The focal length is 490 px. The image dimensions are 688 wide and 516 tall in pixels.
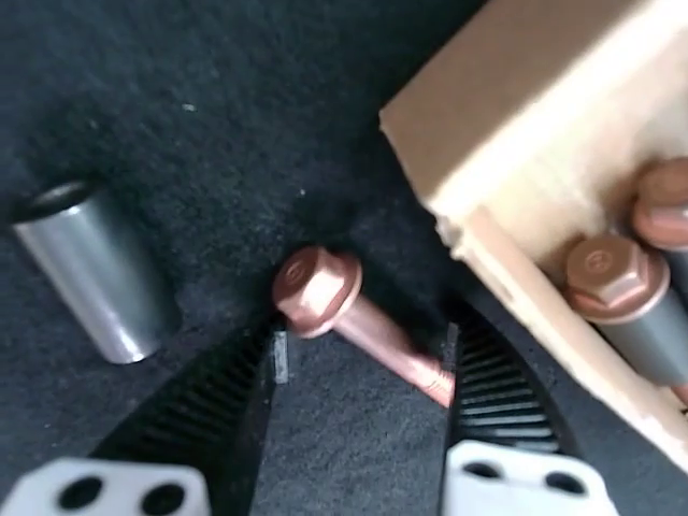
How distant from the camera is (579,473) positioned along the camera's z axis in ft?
0.254

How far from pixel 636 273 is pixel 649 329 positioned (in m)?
0.015

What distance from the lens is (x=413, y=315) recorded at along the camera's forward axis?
132 millimetres

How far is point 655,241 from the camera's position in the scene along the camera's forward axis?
0.373 feet

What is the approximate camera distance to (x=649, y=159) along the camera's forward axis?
0.121 metres

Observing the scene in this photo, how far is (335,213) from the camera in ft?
0.387

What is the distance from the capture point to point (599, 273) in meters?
0.116

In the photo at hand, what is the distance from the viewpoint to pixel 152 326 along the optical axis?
0.370 feet

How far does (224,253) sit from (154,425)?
48 millimetres

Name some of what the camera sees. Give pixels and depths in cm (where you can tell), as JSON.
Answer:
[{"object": "copper hex-head bolt", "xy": [324, 294], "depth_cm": 11.2}, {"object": "brown cardboard box", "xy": [505, 119]}]

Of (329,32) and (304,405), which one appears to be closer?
(329,32)

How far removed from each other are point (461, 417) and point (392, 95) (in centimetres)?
6.7

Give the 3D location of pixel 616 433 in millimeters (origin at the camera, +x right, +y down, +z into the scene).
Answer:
(93, 60, 162)

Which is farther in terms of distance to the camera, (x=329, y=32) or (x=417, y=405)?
(x=417, y=405)

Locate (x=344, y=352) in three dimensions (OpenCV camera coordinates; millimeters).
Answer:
(3, 28, 135)

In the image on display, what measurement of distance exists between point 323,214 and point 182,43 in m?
0.047

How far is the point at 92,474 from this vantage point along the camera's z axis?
0.072 meters

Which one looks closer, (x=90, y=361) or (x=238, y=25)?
(x=238, y=25)
